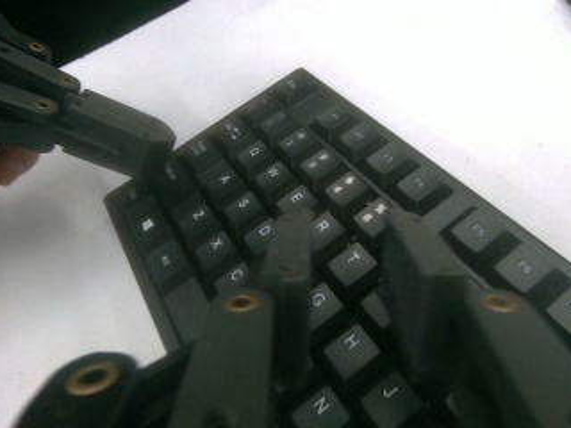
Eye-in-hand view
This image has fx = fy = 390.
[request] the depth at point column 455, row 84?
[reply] 20.5 cm
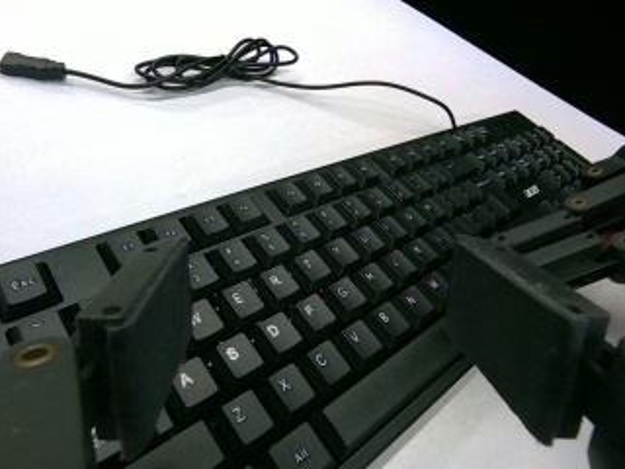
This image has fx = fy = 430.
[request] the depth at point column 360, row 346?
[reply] 17.0 cm
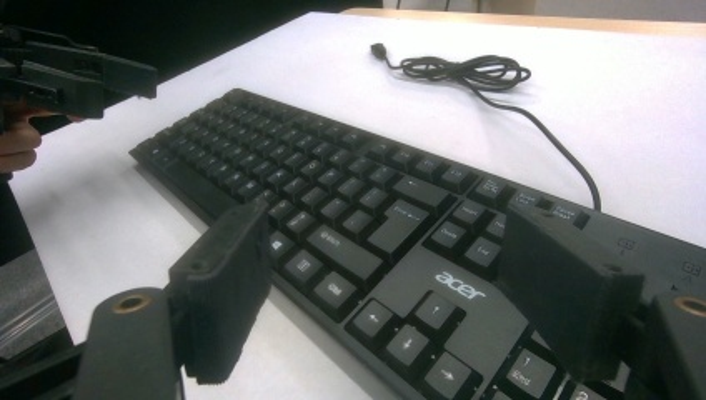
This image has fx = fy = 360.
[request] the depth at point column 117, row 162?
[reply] 35.6 cm
